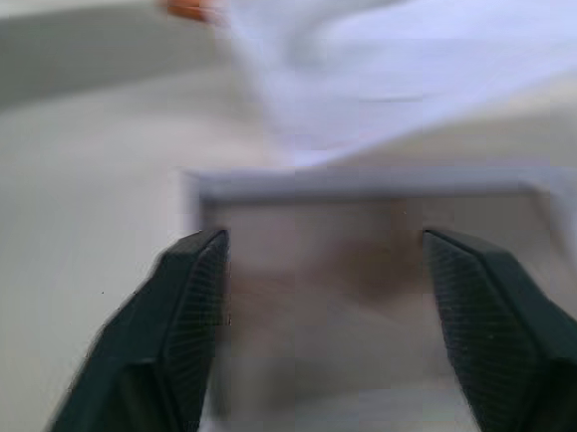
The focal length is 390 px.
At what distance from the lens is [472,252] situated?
0.078 m

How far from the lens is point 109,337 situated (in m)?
0.061

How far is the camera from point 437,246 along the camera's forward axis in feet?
0.308

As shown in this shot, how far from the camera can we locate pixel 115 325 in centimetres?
6.3

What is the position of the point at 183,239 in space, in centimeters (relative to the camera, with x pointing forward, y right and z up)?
(8.6, -2.3, -0.5)

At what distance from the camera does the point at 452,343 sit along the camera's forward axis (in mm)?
85

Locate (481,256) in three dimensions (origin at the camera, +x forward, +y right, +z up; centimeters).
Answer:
(7.5, 3.7, -0.8)

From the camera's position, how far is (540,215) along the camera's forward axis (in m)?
0.174

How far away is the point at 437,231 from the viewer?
9.5 centimetres

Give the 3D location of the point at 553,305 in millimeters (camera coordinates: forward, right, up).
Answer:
(64, 43, -15)

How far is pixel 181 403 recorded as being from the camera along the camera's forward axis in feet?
0.208

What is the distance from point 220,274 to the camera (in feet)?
0.299
